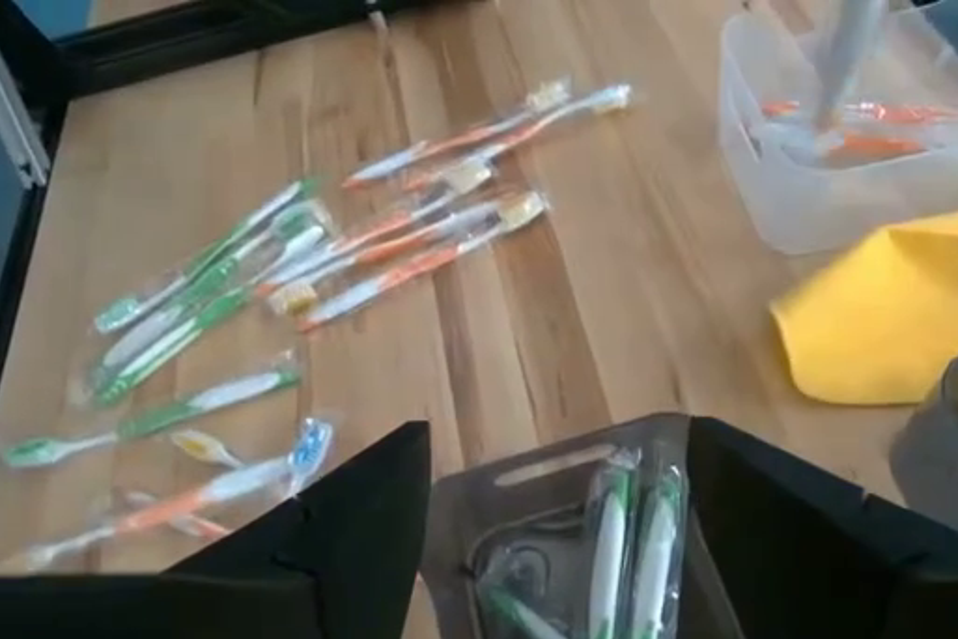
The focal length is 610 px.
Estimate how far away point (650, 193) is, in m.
0.417
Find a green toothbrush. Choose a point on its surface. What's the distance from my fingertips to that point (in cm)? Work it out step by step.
Where the fingertips would meet: at (570, 440), depth ~ 10.9 cm
Green toothbrush: at (133, 305), depth ~ 42.4 cm
Ahead = object depth - fingertip depth = 42.4 - 10.9 = 31.5 cm
Right of the fingertips ~ -27.8 cm
Down from the fingertips ~ -4.1 cm
Distance = sqrt(ahead**2 + right**2 + down**2) = sqrt(31.5**2 + (-27.8)**2 + (-4.1)**2) = 42.2 cm
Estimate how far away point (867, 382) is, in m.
0.324
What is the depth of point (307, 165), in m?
0.481
